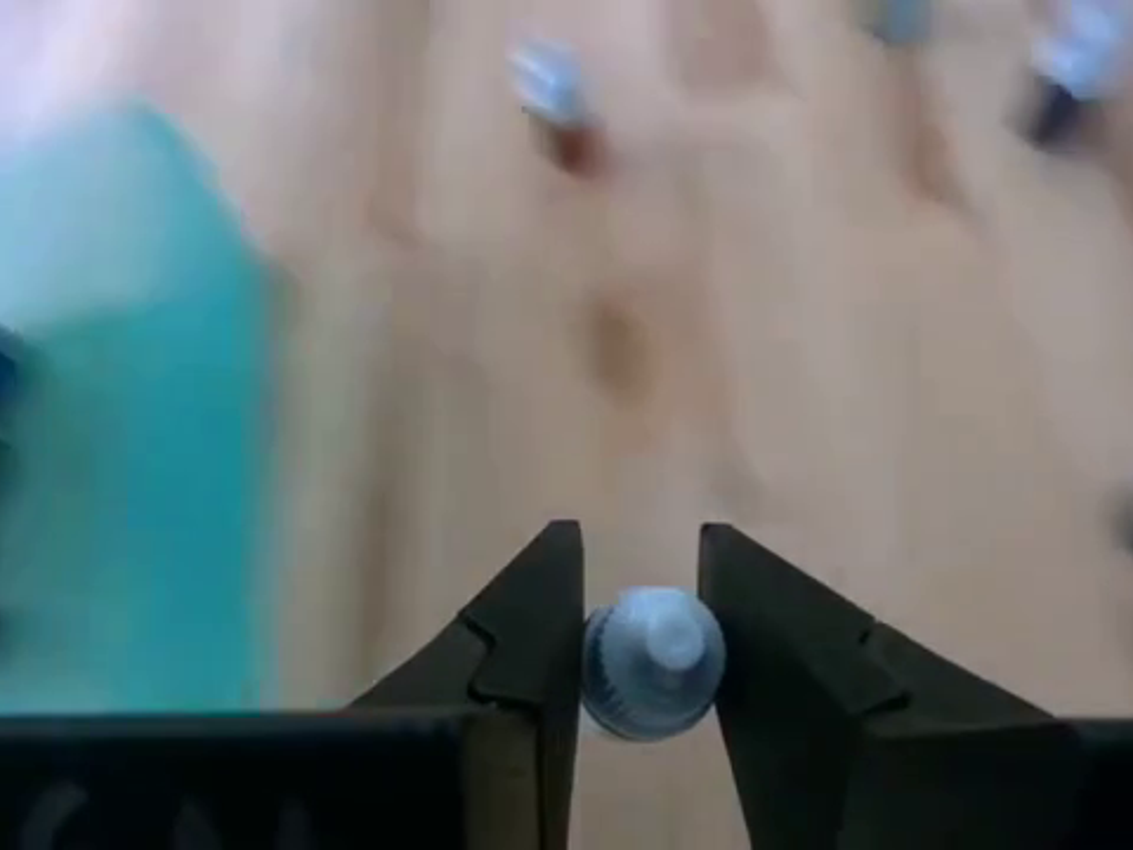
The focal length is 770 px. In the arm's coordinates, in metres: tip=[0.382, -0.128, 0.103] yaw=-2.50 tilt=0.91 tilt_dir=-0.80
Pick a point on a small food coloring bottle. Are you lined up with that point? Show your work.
Small food coloring bottle: at (650, 662)
Spot straight below the gripper: (692, 706)
Offset right in the image: about 0.001 m
Offset up in the image: about -0.019 m, ignoring height (the point only appears above the landing spot because of the viewpoint)
Image right, in the arm's axes = (cos(yaw), sin(yaw)) = (cos(-2.50), sin(-2.50)) = (-0.801, -0.598)
Image up, in the arm's axes = (-sin(yaw), cos(yaw)) = (0.598, -0.801)
Move = offset right * image right + offset up * image up = 0.001 * (-0.801, -0.598) + (-0.019) * (0.598, -0.801) = (-0.012, 0.015) m
Goal = tip + move = (0.382, -0.128) + (-0.012, 0.015) = (0.370, -0.113) m
Distance to move = sqrt((-0.012)^2 + 0.015^2) = 0.019 m
Lined up (within 0.02 m)? 0.019 < 0.02, so yes
